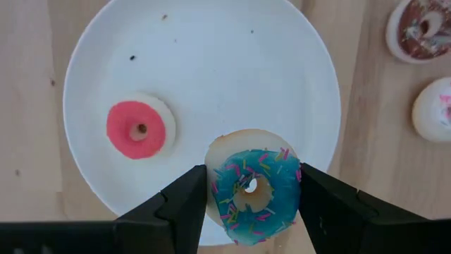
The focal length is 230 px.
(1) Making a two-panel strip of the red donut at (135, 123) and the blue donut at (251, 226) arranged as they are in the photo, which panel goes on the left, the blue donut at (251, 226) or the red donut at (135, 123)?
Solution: The red donut
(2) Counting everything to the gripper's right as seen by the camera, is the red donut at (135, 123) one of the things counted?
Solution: No
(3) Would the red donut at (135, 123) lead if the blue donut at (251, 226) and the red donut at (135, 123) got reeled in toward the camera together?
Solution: No
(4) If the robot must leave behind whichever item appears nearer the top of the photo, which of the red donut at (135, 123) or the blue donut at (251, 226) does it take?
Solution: The blue donut
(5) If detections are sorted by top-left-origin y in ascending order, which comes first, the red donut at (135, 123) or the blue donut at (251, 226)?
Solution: The red donut
